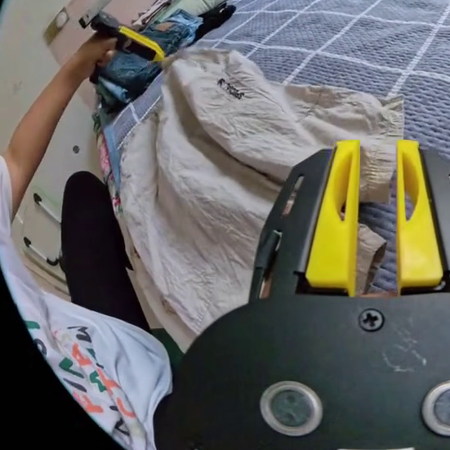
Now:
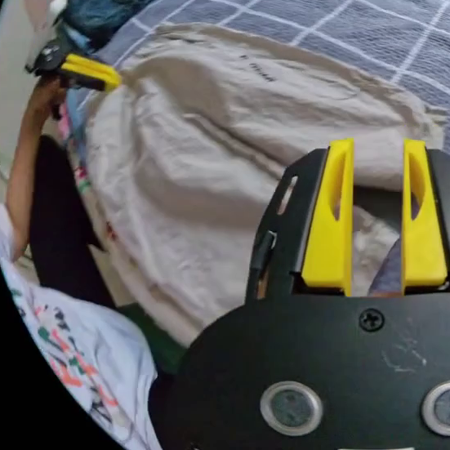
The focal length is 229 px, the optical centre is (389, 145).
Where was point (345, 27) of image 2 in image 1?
[352, 42]
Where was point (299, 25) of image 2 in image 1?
[307, 50]
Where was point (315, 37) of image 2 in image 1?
[321, 57]
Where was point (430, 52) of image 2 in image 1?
[439, 49]
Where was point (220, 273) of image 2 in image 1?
[217, 287]
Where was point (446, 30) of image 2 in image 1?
out of view
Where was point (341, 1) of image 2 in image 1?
[348, 21]
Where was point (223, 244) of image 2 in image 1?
[224, 256]
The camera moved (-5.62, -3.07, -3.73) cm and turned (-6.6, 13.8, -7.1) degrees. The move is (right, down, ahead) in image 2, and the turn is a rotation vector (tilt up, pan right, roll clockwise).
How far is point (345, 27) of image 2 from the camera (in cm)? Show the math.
In image 1: (352, 42)
Lens distortion: too large to triangulate
Depth by eye ≈ 39.8 cm
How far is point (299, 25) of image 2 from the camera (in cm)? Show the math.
In image 1: (307, 50)
Lens distortion: too large to triangulate
Depth by eye ≈ 37.6 cm
